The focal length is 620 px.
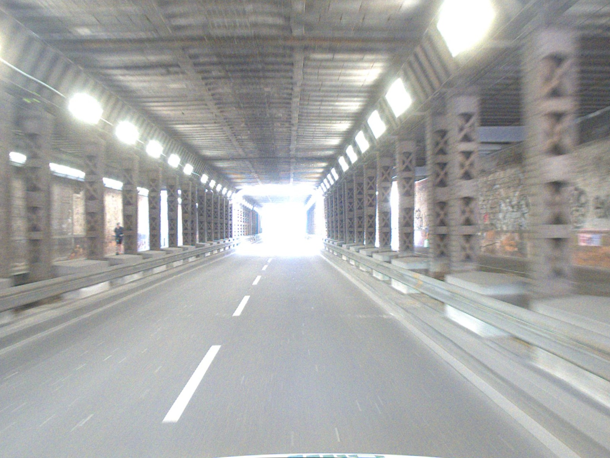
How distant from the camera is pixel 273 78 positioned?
558 inches

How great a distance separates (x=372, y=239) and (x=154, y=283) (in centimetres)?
838

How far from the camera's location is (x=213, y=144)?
24.5 meters

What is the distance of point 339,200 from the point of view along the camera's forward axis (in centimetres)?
3428

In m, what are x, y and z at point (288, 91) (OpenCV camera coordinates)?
(-0.42, -3.27, 15.38)

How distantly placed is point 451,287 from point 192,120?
12107mm

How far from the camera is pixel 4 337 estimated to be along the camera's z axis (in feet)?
27.5

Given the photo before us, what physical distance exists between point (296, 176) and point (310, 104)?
23.7 metres

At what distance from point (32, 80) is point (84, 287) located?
3984 millimetres

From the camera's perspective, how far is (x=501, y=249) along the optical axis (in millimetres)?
25996

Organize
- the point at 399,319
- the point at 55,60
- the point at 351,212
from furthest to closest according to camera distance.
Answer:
the point at 351,212 → the point at 55,60 → the point at 399,319

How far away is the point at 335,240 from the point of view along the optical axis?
116 feet

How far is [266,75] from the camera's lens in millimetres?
13796

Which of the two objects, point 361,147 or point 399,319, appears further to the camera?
point 361,147

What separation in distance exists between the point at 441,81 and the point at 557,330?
22.5 feet

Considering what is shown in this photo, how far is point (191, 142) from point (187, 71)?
10785mm

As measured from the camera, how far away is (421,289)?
11.3m

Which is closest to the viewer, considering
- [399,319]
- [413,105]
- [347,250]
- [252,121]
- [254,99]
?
[399,319]

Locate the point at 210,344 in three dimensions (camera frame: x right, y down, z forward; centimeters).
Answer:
(-127, 147, 828)

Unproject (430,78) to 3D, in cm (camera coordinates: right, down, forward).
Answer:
(244, -278, 1191)

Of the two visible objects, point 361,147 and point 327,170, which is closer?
point 361,147

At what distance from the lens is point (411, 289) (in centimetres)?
1284

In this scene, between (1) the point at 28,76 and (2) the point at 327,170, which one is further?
(2) the point at 327,170
